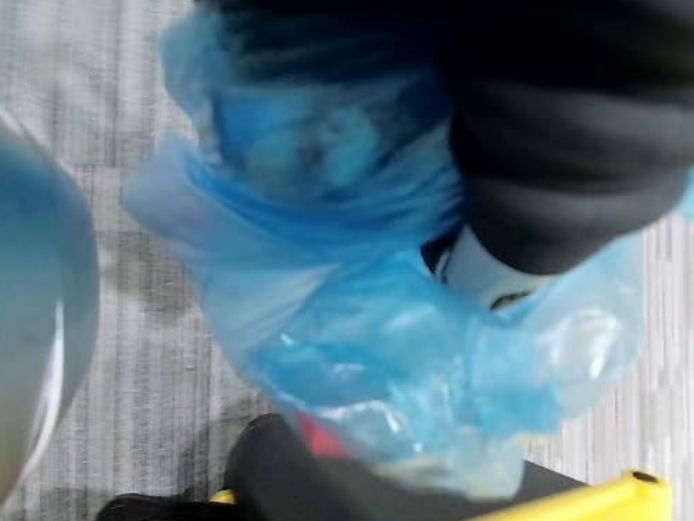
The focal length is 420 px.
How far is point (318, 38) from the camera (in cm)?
6.6
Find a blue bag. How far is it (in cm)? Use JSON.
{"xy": [315, 188], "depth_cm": 8.9}
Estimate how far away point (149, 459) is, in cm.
52.1
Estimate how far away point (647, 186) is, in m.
0.061
